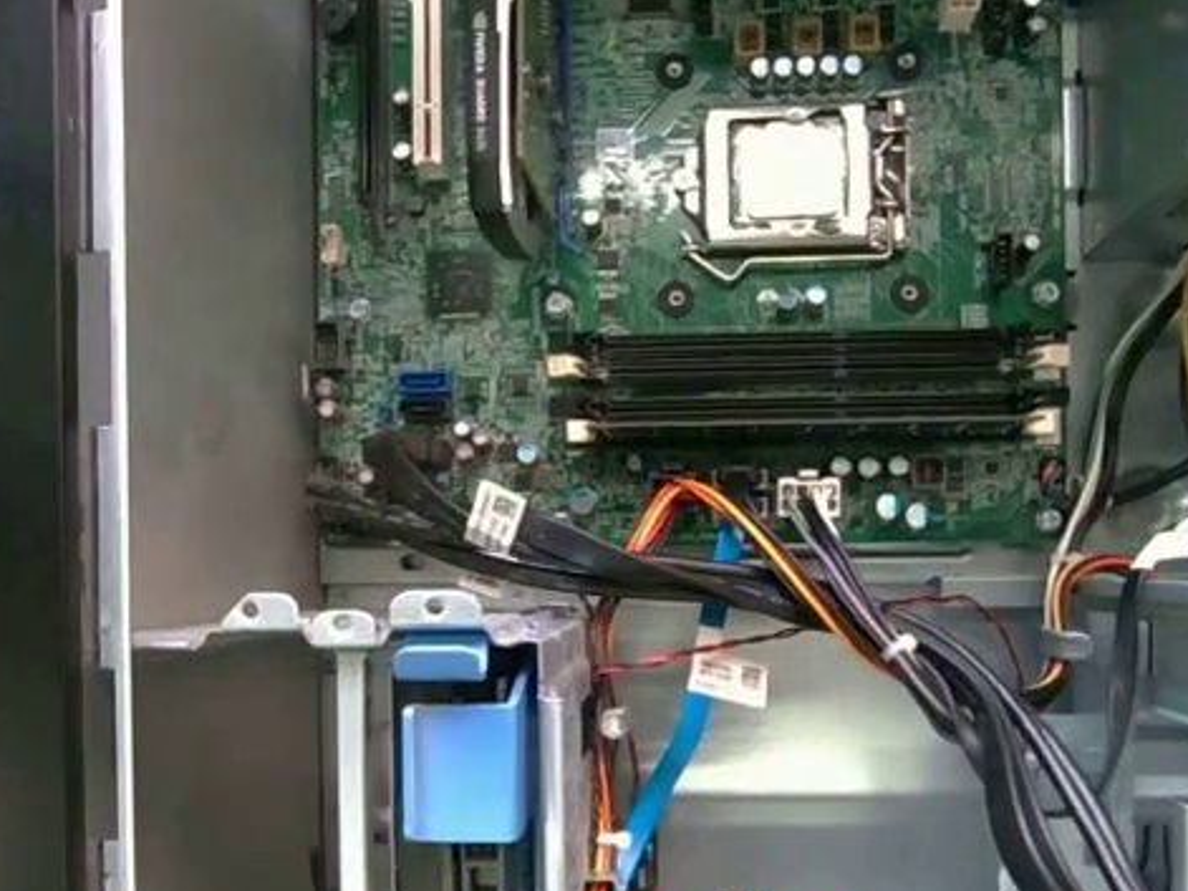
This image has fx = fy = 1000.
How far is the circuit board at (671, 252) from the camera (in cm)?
32.2
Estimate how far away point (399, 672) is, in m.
0.186
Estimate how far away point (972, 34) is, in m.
0.318
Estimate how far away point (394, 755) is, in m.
0.194
